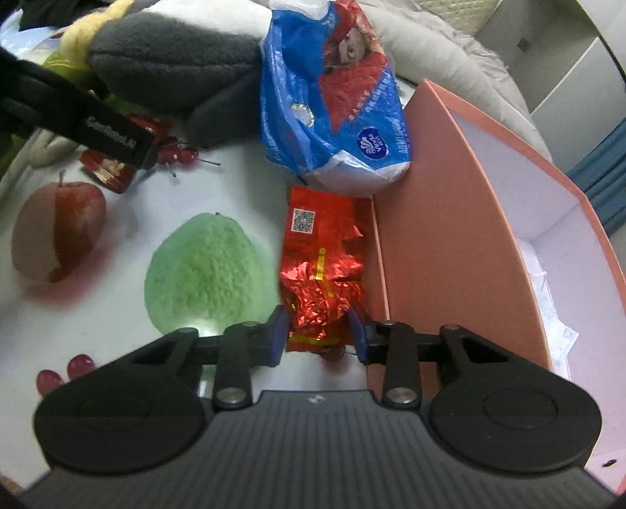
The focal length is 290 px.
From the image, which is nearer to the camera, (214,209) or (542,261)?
(214,209)

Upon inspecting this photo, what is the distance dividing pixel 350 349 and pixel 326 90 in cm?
16.9

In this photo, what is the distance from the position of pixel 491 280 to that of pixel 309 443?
9.6 cm

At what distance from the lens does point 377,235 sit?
19.5 centimetres

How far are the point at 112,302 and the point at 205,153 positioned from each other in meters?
0.141

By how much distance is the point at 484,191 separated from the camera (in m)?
0.114

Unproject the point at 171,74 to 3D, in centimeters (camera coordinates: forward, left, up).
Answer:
(16.3, 10.4, 12.0)

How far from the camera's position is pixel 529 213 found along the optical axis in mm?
294

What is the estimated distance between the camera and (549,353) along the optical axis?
2.76 inches

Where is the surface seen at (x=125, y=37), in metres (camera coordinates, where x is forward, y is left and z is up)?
(0.133, 0.138, 0.147)

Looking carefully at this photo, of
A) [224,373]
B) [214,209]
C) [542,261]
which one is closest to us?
[224,373]

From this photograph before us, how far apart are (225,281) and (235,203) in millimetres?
64

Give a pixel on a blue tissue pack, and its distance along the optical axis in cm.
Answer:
(336, 98), 17.2 cm

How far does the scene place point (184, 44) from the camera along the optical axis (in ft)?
0.509

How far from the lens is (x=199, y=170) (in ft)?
0.694

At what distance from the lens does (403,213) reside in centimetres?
17.2

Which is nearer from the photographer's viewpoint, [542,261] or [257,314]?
[257,314]

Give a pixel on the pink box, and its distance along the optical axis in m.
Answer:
(438, 219), 0.142 m

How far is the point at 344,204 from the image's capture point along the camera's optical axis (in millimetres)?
190

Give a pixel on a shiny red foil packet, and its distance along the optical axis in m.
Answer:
(322, 271), 0.182 m
